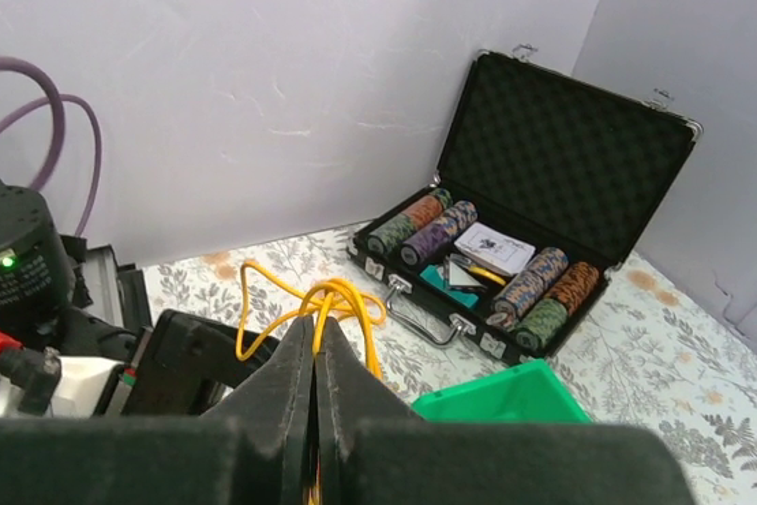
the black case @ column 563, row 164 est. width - 30 centimetres.
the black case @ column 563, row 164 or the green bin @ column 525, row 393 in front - The green bin.
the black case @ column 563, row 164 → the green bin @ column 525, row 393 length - 34 centimetres.
